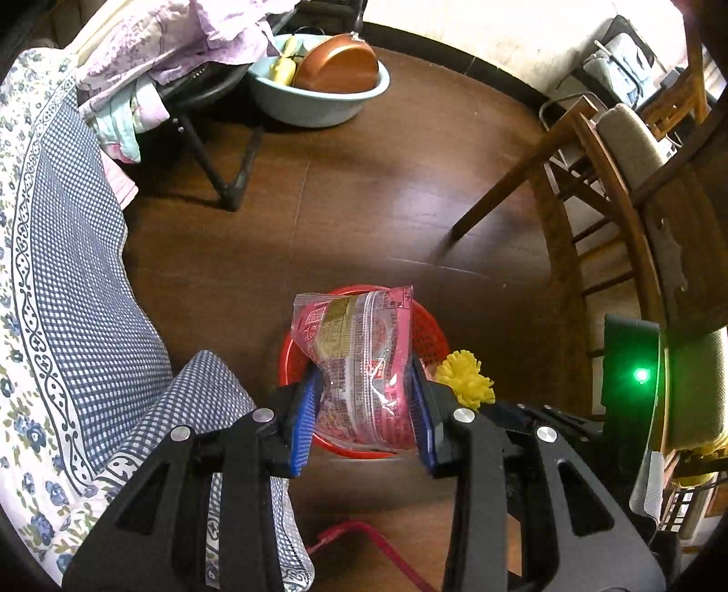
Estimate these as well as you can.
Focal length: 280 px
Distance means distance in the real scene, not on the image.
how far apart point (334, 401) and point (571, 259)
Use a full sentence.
Point (334, 401) and point (571, 259) are 363 mm apart.
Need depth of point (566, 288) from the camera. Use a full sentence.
In this image, the depth of point (566, 288) is roughly 306 mm.
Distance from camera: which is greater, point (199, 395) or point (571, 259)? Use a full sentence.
Measured from the camera, the farther of point (199, 395) and point (571, 259) is point (571, 259).
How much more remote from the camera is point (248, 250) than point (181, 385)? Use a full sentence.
Along the depth axis, point (248, 250) lies beyond point (181, 385) by 318 mm.
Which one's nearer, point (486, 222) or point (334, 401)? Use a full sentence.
In the comparison between point (486, 222) and point (334, 401), the closer to the camera is point (334, 401).
